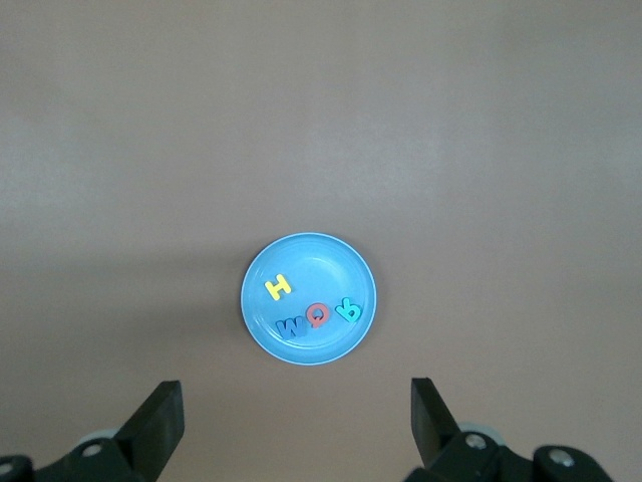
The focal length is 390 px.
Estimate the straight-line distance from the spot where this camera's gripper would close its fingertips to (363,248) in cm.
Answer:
42.9

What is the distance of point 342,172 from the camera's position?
22.53 inches

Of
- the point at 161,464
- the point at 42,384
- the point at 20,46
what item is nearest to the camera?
the point at 161,464

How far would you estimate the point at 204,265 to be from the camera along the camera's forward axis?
579 mm

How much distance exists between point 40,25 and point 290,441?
2.333 feet

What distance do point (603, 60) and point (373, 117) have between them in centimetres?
35.0

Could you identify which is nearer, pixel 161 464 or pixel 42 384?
pixel 161 464

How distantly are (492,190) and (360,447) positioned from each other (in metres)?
0.450

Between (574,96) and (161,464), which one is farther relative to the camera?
(574,96)

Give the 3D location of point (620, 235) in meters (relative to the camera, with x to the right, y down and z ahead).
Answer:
(0.459, -0.011, 0.593)

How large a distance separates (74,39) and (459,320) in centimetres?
69.7

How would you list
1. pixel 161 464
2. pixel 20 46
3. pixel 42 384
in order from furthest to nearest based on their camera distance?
pixel 42 384 > pixel 20 46 > pixel 161 464

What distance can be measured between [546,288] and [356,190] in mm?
333

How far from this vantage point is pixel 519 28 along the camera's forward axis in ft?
1.836

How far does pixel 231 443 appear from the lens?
0.608 m

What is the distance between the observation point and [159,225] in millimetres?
572

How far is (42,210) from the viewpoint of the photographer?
0.565 meters

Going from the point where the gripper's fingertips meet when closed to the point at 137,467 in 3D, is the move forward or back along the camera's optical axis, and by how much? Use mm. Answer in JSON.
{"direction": "back", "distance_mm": 50}

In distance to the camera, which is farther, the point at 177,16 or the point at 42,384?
the point at 42,384

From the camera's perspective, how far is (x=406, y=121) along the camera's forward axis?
56.8cm

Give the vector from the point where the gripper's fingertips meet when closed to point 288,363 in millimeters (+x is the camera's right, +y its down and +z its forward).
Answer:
(-43, 126, 434)

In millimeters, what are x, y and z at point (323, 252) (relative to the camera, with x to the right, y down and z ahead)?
(0, 15, 576)

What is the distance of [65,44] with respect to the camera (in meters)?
0.544

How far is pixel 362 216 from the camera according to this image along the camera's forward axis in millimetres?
579

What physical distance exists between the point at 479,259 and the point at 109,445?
570 millimetres

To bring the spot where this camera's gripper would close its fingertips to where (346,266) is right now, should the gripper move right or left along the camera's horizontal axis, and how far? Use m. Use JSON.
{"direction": "right", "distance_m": 0.045}

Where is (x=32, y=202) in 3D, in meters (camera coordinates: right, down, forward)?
(-0.426, -0.059, 0.563)
